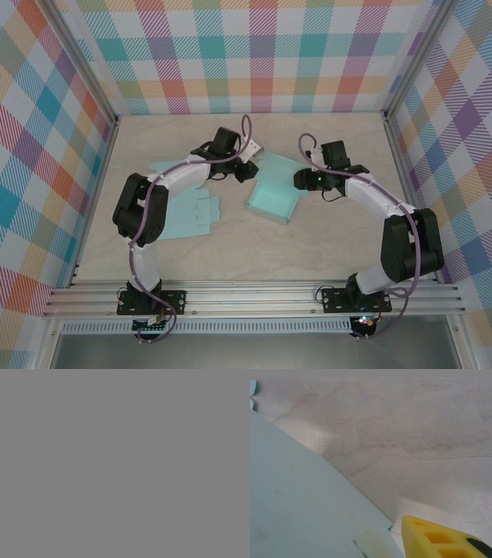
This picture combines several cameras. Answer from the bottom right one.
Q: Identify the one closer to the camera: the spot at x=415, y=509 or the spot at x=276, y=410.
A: The spot at x=415, y=509.
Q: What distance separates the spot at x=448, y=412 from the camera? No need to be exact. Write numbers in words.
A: One hundred seventy-seven millimetres.
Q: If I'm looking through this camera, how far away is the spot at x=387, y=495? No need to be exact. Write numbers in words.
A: One hundred ninety-four millimetres.
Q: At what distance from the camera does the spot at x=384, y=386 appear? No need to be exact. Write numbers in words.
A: Two hundred twelve millimetres.
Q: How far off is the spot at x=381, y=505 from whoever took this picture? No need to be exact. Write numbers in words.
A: One hundred ninety-six millimetres.
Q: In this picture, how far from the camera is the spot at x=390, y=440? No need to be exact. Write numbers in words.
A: Two hundred millimetres.
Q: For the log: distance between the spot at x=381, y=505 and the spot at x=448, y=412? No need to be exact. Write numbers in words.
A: One hundred forty-three millimetres.
